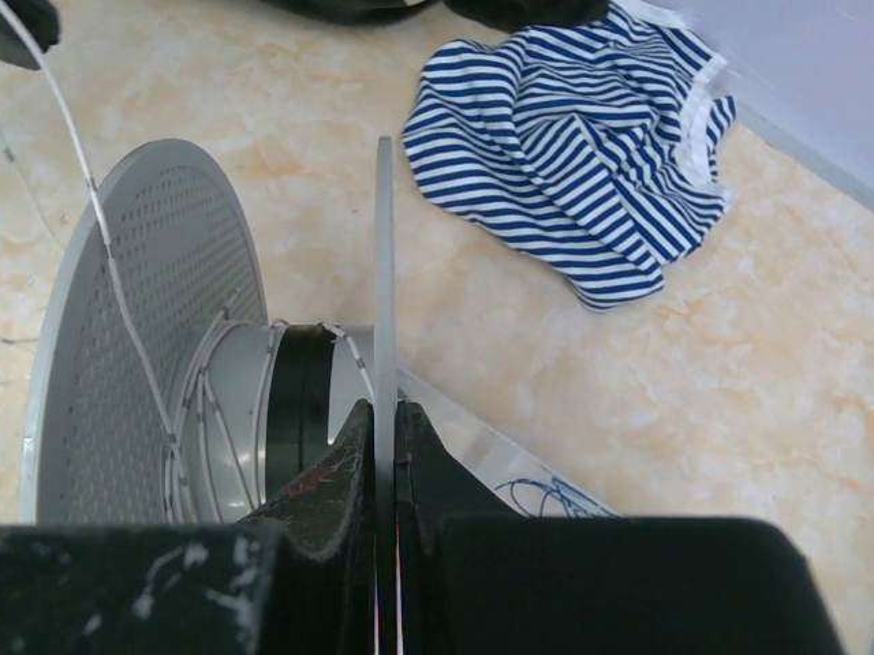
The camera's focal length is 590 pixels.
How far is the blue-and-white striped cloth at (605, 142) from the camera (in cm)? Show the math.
Actual size ≈ 22.6 cm
Edges: (455, 41), (718, 219)
Apparent size = √((718 - 455)² + (219 - 41)²) = 318 px
Distance from the camera = focal length × actual size / apparent size = 590 × 22.6 / 318 = 41.9 cm
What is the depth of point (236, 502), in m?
0.16
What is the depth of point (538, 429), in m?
0.41
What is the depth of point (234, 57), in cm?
43.5
